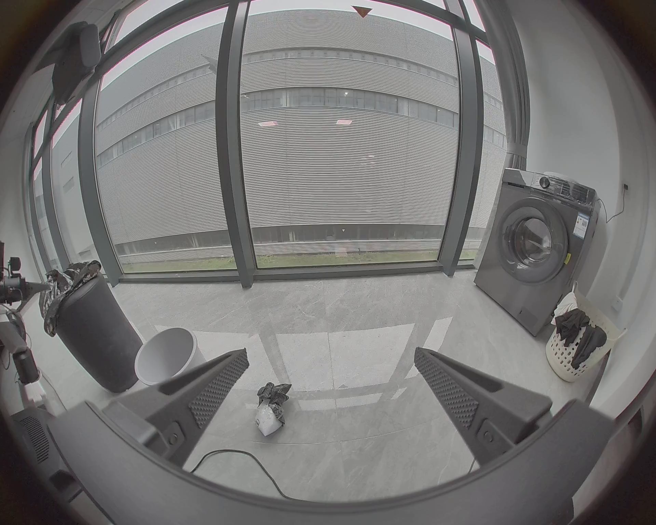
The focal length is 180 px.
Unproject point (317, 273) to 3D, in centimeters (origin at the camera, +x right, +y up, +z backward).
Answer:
(-7.6, -6.3, -118.8)

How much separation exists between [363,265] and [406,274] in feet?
1.094

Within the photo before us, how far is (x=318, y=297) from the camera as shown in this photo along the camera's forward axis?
3.372 ft

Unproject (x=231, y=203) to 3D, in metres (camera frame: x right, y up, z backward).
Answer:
(-0.524, 0.327, -0.854)

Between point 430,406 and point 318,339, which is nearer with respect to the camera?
point 430,406

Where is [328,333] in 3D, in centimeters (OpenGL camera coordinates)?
(-0.3, -32.3, -78.6)

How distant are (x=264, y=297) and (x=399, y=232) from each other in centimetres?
99.8

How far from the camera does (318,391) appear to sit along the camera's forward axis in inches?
21.36

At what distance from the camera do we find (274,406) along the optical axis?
431 millimetres

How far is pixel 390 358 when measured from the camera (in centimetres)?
65.8

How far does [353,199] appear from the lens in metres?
1.056

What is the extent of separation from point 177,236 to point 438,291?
186.7 centimetres

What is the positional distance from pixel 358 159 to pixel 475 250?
1.219m

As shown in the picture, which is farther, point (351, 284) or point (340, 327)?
point (351, 284)

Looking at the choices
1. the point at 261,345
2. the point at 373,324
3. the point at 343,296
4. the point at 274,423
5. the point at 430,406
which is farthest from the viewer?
the point at 343,296

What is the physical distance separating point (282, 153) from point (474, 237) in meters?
1.529

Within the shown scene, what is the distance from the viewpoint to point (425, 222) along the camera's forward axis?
46.37 inches

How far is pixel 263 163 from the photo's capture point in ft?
2.953

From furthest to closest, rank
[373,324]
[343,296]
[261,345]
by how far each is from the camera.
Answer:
[343,296]
[373,324]
[261,345]

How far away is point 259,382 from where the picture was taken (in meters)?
0.559

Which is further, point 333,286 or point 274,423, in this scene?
point 333,286

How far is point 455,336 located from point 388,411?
0.514 metres

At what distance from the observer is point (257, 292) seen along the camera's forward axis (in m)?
1.061
